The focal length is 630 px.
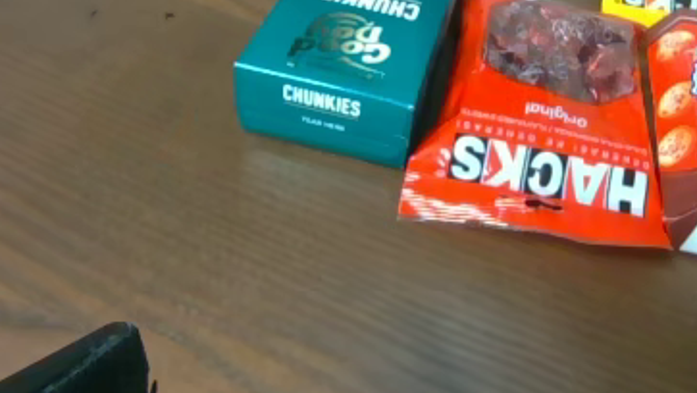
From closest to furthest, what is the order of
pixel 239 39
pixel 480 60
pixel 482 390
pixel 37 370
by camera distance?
1. pixel 37 370
2. pixel 482 390
3. pixel 480 60
4. pixel 239 39

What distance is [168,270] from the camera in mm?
257

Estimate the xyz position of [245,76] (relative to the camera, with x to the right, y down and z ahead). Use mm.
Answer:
(-42, -51, 266)

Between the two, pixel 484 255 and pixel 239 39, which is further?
pixel 239 39

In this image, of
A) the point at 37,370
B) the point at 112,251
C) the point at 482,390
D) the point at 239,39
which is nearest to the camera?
the point at 37,370

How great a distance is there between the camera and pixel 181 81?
31.9 cm

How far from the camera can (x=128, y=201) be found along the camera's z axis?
0.906ft

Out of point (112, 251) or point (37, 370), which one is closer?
point (37, 370)

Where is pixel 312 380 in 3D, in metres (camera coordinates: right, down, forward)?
(-0.011, 0.065, 0.232)

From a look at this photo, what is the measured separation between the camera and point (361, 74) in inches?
10.31

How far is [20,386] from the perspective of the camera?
82 mm

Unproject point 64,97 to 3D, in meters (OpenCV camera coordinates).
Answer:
(-0.131, -0.047, 0.309)

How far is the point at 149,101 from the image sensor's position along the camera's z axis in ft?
1.02

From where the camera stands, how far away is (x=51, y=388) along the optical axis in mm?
84

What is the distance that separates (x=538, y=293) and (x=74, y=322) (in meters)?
0.18

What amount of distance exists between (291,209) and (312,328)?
56 mm

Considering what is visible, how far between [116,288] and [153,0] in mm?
178

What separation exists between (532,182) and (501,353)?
7.4cm

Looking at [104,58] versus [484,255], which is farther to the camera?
[104,58]

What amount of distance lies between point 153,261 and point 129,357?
16.4cm

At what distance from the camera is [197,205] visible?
276 mm

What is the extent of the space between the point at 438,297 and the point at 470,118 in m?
0.08

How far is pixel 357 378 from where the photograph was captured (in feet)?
0.76
